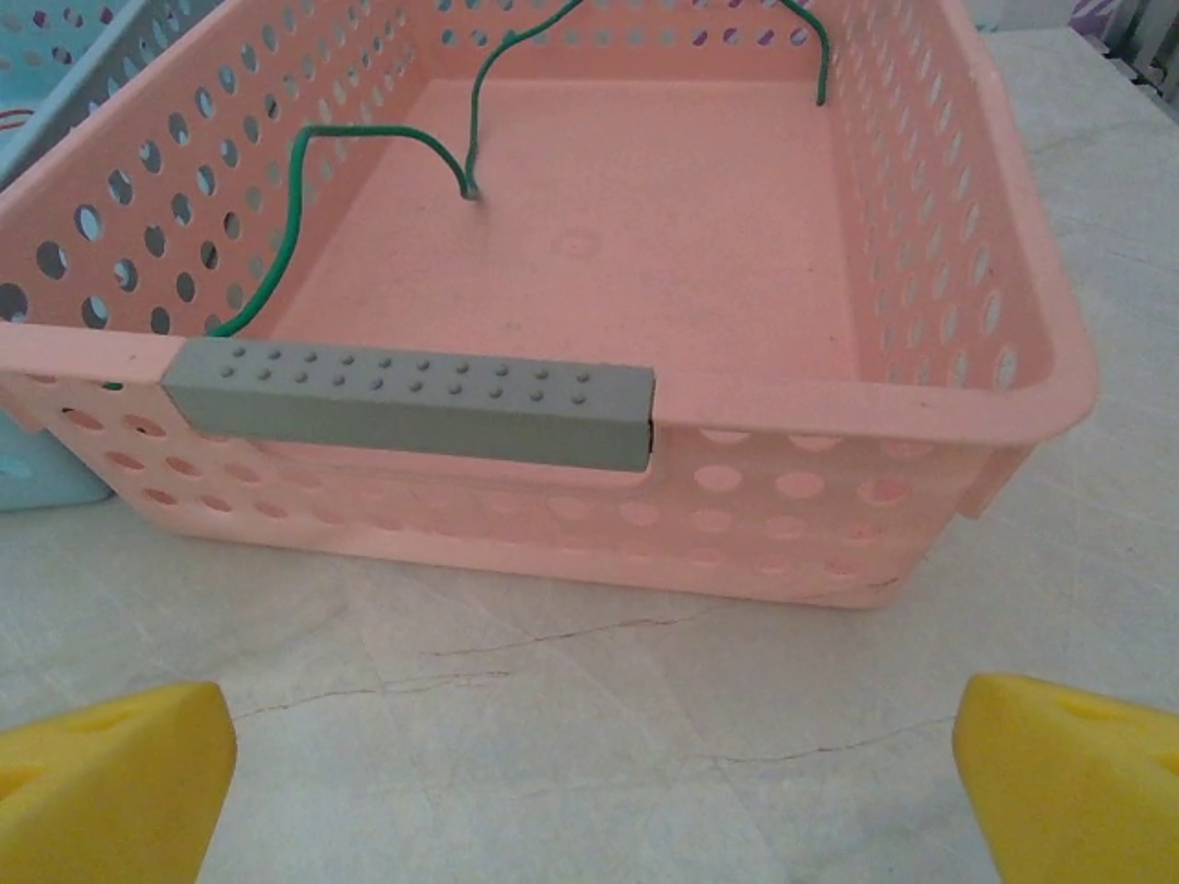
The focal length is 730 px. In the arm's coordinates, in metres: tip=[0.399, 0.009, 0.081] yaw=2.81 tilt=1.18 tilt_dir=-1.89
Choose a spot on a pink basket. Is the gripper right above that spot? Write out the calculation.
Pink basket: at (837, 284)
Where the gripper would land: (607, 844)
Error right in the picture: about 0.080 m
Error up in the picture: about 0.163 m
Picture right, in the arm's axes = (cos(yaw), sin(yaw)) = (cos(2.81), sin(2.81)) = (-0.946, 0.326)
Picture up, in the arm's axes = (-sin(yaw), cos(yaw)) = (-0.326, -0.946)
Move = error right * picture right + error up * picture up = 0.080 * (-0.946, 0.326) + 0.163 * (-0.326, -0.946) = (-0.129, -0.128) m
New position = tip + move = (0.399, 0.009) + (-0.129, -0.128) = (0.270, -0.119) m
Distance to move = sqrt((-0.129)^2 + (-0.128)^2) = 0.182 m
Lined up (within 0.02 m)? 0.182 >= 0.02, so no
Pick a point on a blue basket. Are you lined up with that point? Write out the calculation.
Blue basket: at (59, 37)
Where the gripper would land: (607, 844)
Error right in the picture: about -0.257 m
Error up in the picture: about 0.344 m
Picture right, in the arm's axes = (cos(yaw), sin(yaw)) = (cos(2.81), sin(2.81)) = (-0.946, 0.326)
Picture up, in the arm's axes = (-sin(yaw), cos(yaw)) = (-0.326, -0.946)
Move = error right * picture right + error up * picture up = -0.257 * (-0.946, 0.326) + 0.344 * (-0.326, -0.946) = (0.131, -0.409) m
New position = tip + move = (0.399, 0.009) + (0.131, -0.409) = (0.530, -0.400) m
Distance to move = sqrt(0.131^2 + (-0.409)^2) = 0.429 m
Lined up (within 0.02 m)? 0.429 >= 0.02, so no
